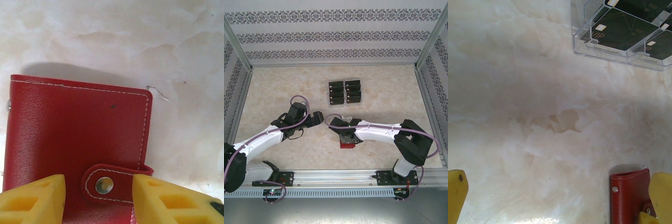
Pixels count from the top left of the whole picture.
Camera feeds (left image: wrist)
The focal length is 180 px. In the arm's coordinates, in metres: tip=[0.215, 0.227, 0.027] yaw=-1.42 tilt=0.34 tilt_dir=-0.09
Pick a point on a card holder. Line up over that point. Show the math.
Card holder: pixel (74, 135)
Where the gripper would land: (99, 183)
Gap right in the image ≈ -0.013 m
Gap up in the image ≈ 0.024 m
Image right, in the arm's axes = (cos(yaw), sin(yaw)) = (cos(-1.42), sin(-1.42)) = (0.150, -0.989)
Image up, in the arm's axes = (-sin(yaw), cos(yaw)) = (0.989, 0.150)
Move = gap right × image right + gap up × image up = -0.013 × (0.150, -0.989) + 0.024 × (0.989, 0.150) = (0.022, 0.016) m
Target = tip + move = (0.215, 0.227) + (0.022, 0.016) = (0.237, 0.243) m
Distance to move = √(0.022² + 0.016²) = 0.027 m
Lined up before moving (within 0.02 m)? 0.027 ≥ 0.02, so no
